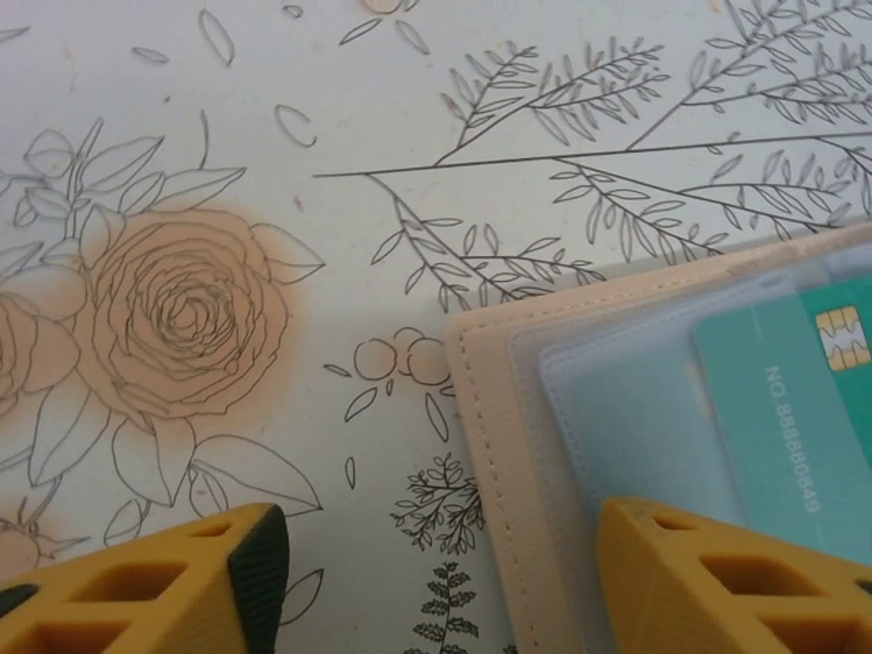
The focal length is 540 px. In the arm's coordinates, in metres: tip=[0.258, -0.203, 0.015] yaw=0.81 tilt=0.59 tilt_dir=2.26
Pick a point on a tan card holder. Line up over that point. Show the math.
Tan card holder: at (540, 537)
Going straight down, the gripper lands at: (437, 516)
Offset right in the image ~ 0.019 m
Offset up in the image ~ -0.004 m
Image right, in the arm's axes = (cos(yaw), sin(yaw)) = (cos(0.81), sin(0.81)) = (0.689, 0.724)
Image up, in the arm's axes = (-sin(yaw), cos(yaw)) = (-0.724, 0.689)
Move = offset right * image right + offset up * image up = 0.019 * (0.689, 0.724) + (-0.004) * (-0.724, 0.689) = (0.016, 0.011) m
Goal = tip + move = (0.258, -0.203) + (0.016, 0.011) = (0.274, -0.192) m
Length of the move = sqrt(0.016**2 + 0.011**2) = 0.019 m
Already lined up (within 0.02 m)? 0.019 < 0.02, so yes
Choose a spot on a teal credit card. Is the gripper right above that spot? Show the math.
Teal credit card: at (785, 360)
Going straight down, the gripper lands at: (437, 516)
Offset right in the image ~ 0.066 m
Offset up in the image ~ 0.028 m
Image right, in the arm's axes = (cos(yaw), sin(yaw)) = (cos(0.81), sin(0.81)) = (0.689, 0.724)
Image up, in the arm's axes = (-sin(yaw), cos(yaw)) = (-0.724, 0.689)
Move = offset right * image right + offset up * image up = 0.066 * (0.689, 0.724) + 0.028 * (-0.724, 0.689) = (0.025, 0.067) m
Goal = tip + move = (0.258, -0.203) + (0.025, 0.067) = (0.283, -0.136) m
Length of the move = sqrt(0.025**2 + 0.067**2) = 0.072 m
Lined up (within 0.02 m)? 0.072 >= 0.02, so no
